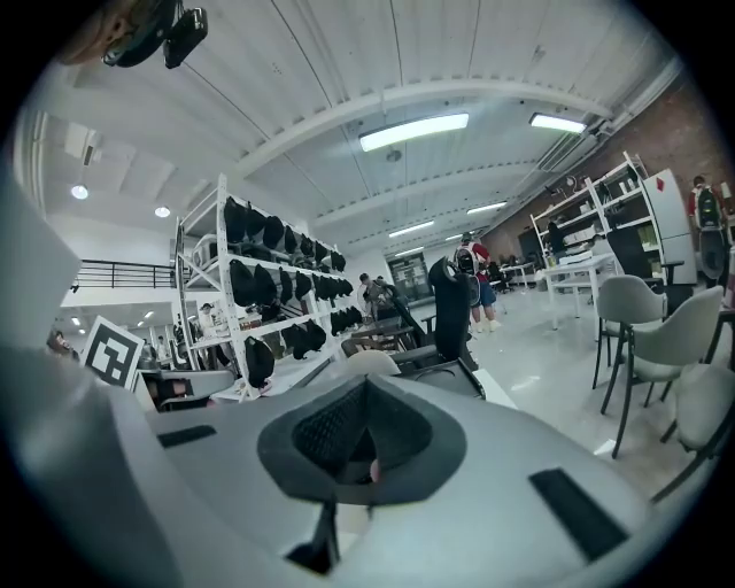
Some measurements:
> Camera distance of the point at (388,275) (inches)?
181.3 in
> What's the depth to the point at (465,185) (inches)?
119.0 in
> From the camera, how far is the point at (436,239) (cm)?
435.9 cm
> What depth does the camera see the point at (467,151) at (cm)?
206.9 cm
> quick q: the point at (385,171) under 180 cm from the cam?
no
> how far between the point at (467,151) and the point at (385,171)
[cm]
140.6 cm
